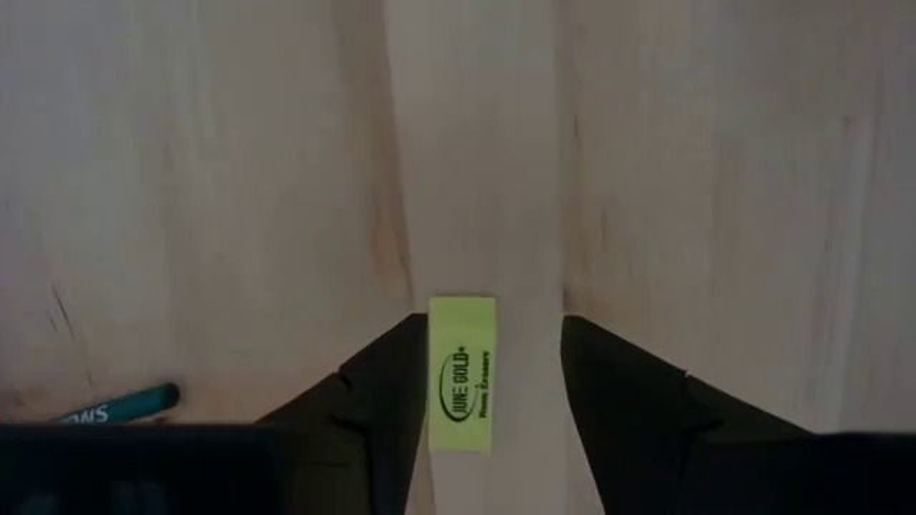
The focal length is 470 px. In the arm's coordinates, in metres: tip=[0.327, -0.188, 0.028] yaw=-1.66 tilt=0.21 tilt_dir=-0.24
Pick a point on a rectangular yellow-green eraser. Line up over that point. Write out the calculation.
Rectangular yellow-green eraser: pixel (463, 315)
Going straight down, the gripper lands at: (489, 306)
Gap right in the picture ≈ -0.009 m
Gap up in the picture ≈ -0.003 m
Picture right, in the arm's axes = (cos(yaw), sin(yaw)) = (cos(-1.66), sin(-1.66)) = (-0.089, -0.996)
Picture up, in the arm's axes = (-sin(yaw), cos(yaw)) = (0.996, -0.089)
Move = gap right × picture right + gap up × picture up = -0.009 × (-0.089, -0.996) + (-0.003) × (0.996, -0.089) = (-0.002, 0.009) m
New position = tip + move = (0.327, -0.188) + (-0.002, 0.009) = (0.325, -0.179) m
Length of the move = √((-0.002)² + 0.009²) = 0.009 m
Lined up before the move (within 0.02 m)? 0.009 < 0.02, so yes
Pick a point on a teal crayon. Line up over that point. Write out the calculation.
Teal crayon: pixel (135, 406)
Going straight down, the gripper lands at: (489, 306)
Gap right in the picture ≈ -0.111 m
Gap up in the picture ≈ -0.030 m
Picture right, in the arm's axes = (cos(yaw), sin(yaw)) = (cos(-1.66), sin(-1.66)) = (-0.089, -0.996)
Picture up, in the arm's axes = (-sin(yaw), cos(yaw)) = (0.996, -0.089)
Move = gap right × picture right + gap up × picture up = -0.111 × (-0.089, -0.996) + (-0.030) × (0.996, -0.089) = (-0.020, 0.113) m
New position = tip + move = (0.327, -0.188) + (-0.020, 0.113) = (0.307, -0.075) m
Length of the move = √((-0.020)² + 0.113²) = 0.115 m
Lined up before the move (within 0.02 m)? 0.115 ≥ 0.02, so no
